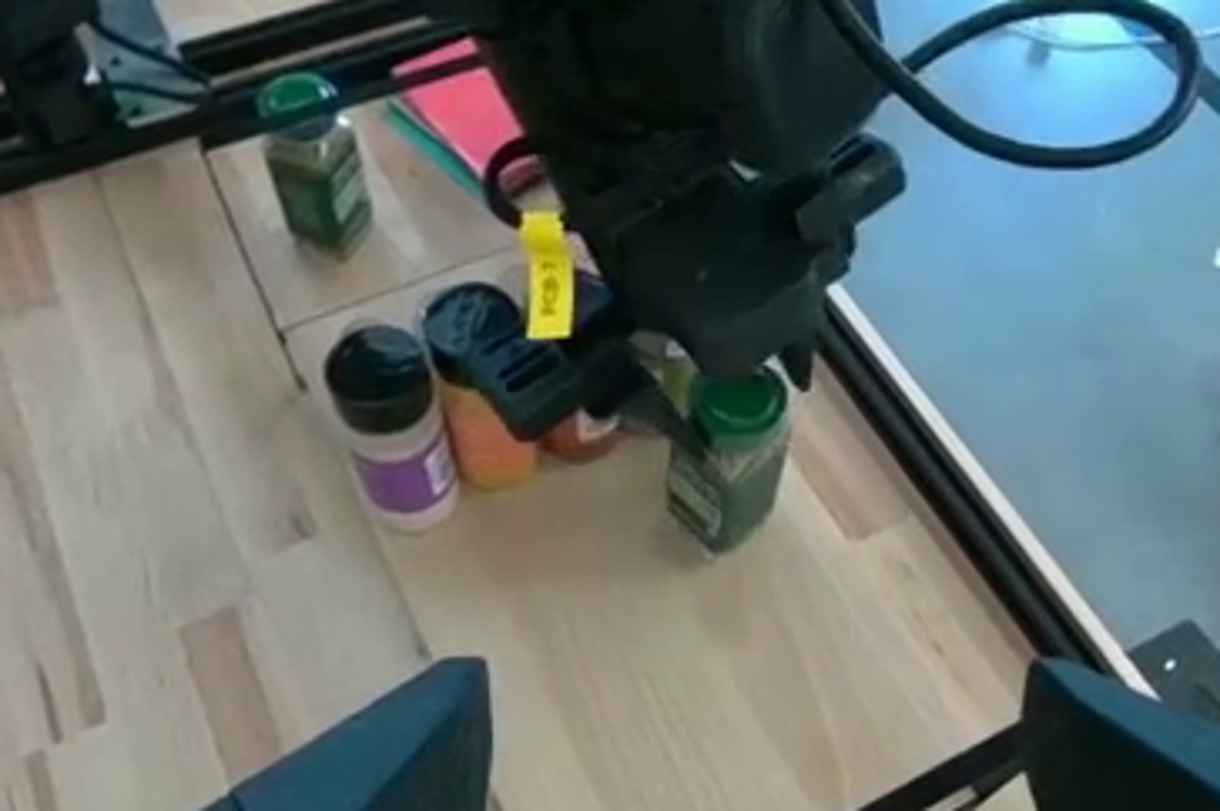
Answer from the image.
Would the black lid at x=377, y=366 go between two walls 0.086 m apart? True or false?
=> True.
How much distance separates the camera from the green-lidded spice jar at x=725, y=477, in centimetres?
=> 48.6 cm.
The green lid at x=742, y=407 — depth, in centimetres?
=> 46.5 cm.
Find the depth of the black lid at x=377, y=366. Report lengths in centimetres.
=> 46.8 cm.
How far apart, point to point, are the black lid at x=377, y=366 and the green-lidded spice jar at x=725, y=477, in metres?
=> 0.159 m.
